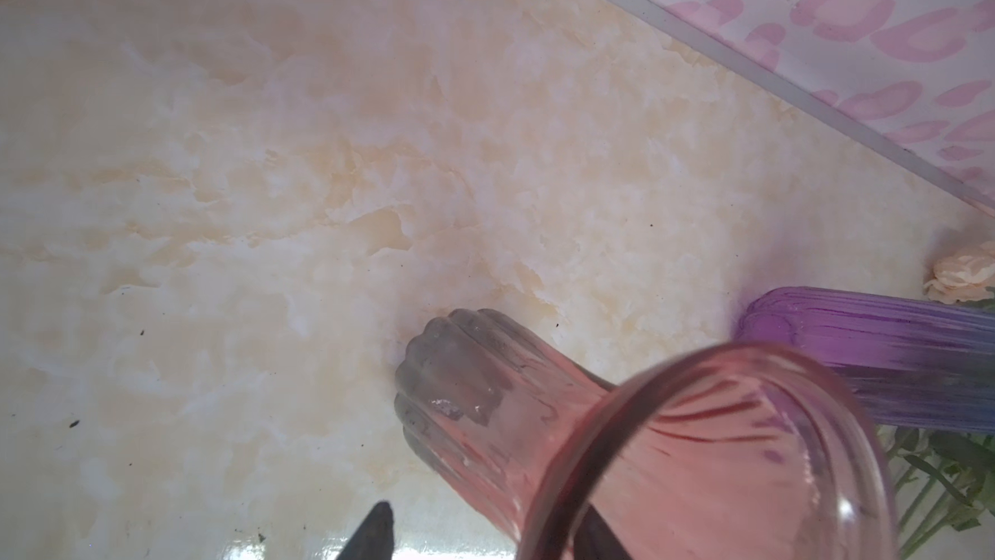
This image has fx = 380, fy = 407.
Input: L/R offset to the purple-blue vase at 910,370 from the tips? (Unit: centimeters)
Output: right by 29.2 centimeters
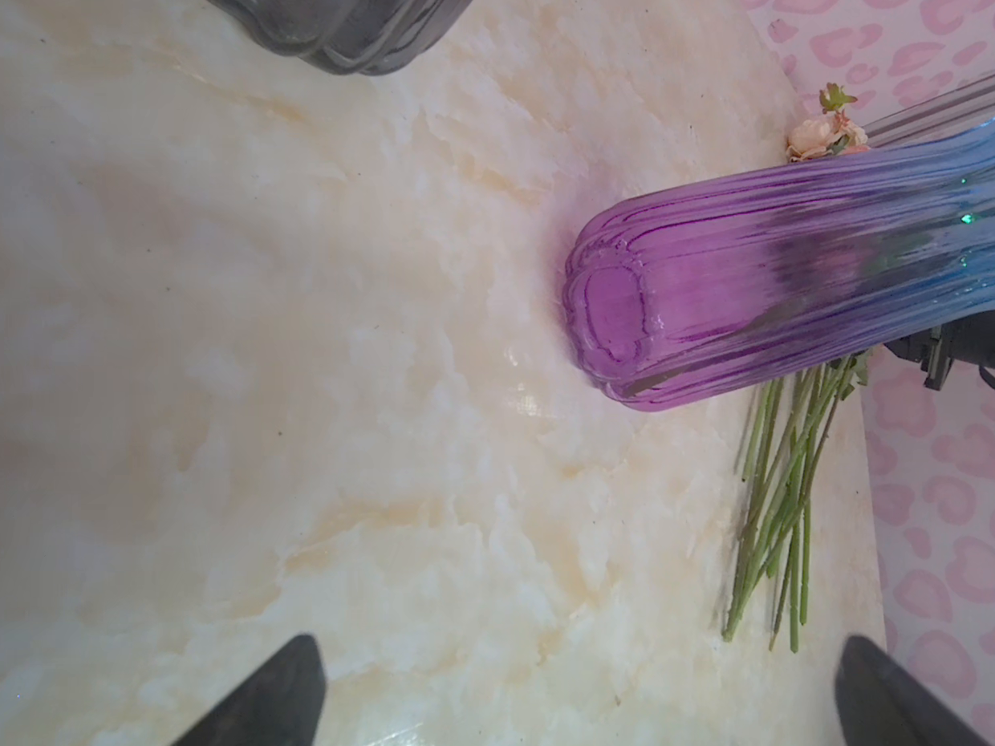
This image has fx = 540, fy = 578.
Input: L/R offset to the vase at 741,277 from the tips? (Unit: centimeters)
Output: right by 7.3 centimeters
